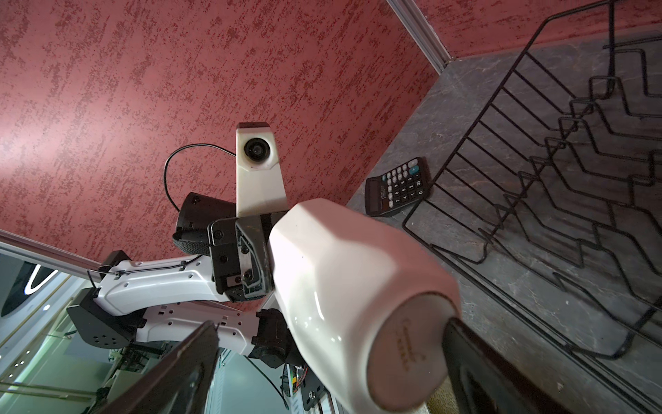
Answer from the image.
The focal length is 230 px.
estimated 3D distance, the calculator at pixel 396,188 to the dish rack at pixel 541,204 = 25.8 centimeters
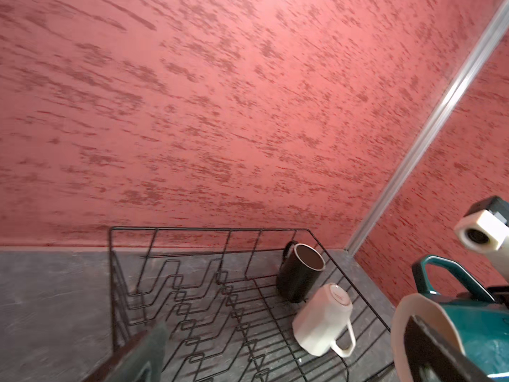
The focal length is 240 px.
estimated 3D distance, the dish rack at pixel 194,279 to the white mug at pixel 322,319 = 26.9 centimeters
